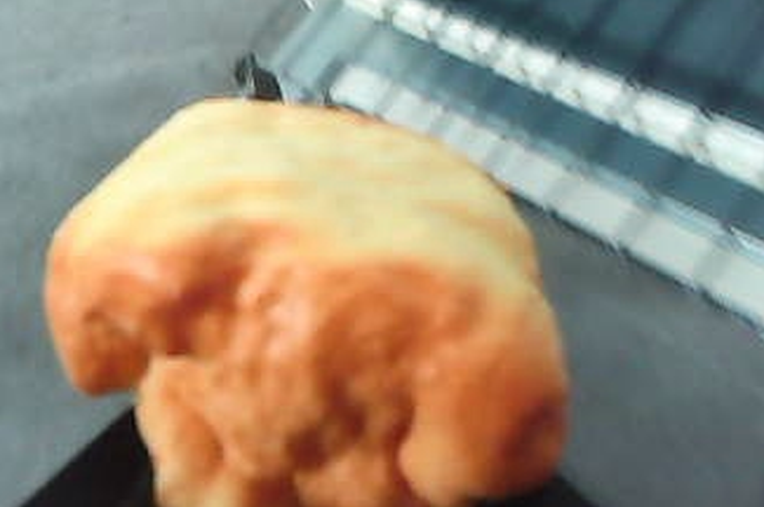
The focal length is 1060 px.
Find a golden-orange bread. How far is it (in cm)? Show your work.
Position in the image: (309, 282)
Edge pixels: (156, 475), (542, 297)
Apparent size = √((542 - 156)² + (475 - 297)²) = 425 px
Physical size ≈ 3.5 cm
Distance from the camera = focal length · physical size / apparent size = 1060 · 3.5 / 425 = 8.7 cm
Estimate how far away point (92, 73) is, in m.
0.538
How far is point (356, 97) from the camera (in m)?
0.443
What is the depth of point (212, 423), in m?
0.084
